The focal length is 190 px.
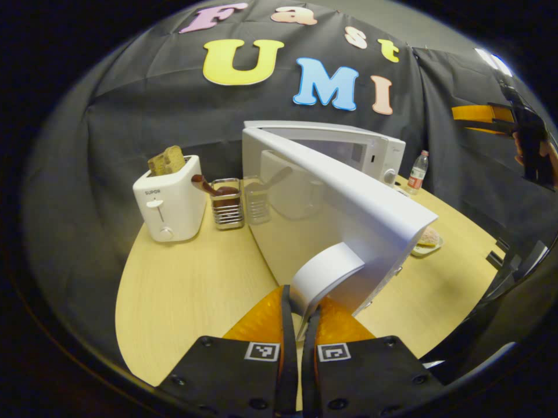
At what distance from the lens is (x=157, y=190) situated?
0.337 metres

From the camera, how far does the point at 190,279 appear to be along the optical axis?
0.329 m

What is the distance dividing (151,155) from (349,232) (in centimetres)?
77.0

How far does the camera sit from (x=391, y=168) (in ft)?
1.519

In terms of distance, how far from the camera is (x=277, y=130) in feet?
1.161

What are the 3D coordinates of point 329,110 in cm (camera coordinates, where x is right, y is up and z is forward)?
(23.2, 55.2, 76.2)

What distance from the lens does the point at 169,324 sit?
22.7cm

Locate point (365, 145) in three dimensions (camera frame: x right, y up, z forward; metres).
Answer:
(0.230, 0.198, 0.435)

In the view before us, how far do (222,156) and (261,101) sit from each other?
0.309 meters

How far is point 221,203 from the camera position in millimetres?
437

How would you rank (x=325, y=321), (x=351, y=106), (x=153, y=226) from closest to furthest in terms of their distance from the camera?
1. (x=325, y=321)
2. (x=153, y=226)
3. (x=351, y=106)

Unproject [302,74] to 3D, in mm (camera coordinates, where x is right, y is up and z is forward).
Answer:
(81, 693, 622)

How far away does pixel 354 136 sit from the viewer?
0.399m

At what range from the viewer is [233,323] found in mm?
251

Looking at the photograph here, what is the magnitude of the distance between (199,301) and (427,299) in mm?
468

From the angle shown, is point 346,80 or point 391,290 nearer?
point 391,290

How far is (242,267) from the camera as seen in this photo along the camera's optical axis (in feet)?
1.217

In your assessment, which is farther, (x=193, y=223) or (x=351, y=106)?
(x=351, y=106)

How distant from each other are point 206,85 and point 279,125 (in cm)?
47.9

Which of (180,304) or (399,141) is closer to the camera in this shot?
(180,304)

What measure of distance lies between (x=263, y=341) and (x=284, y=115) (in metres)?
0.842

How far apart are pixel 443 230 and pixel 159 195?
0.861 meters

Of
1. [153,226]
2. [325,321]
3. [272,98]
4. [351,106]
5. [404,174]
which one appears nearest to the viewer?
[325,321]
